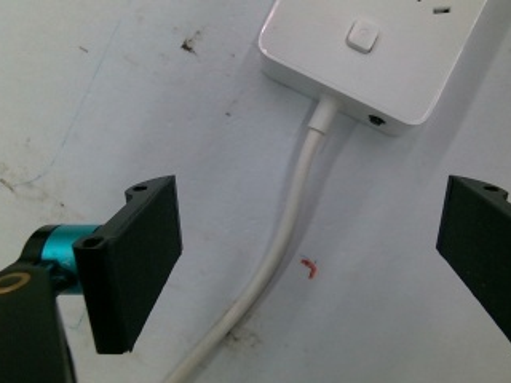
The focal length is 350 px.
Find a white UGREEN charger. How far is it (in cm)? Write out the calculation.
Position in the image: (368, 51)
Edges: (264, 67), (452, 67)
Size in pixels = 452 − 264 = 188 px
Real size ≈ 8.7 cm
Distance from the camera = focal length × real size ÷ size in pixels = 350 × 8.7 ÷ 188 = 16.2 cm
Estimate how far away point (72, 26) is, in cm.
19.0
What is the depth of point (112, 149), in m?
0.190
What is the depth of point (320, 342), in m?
0.188
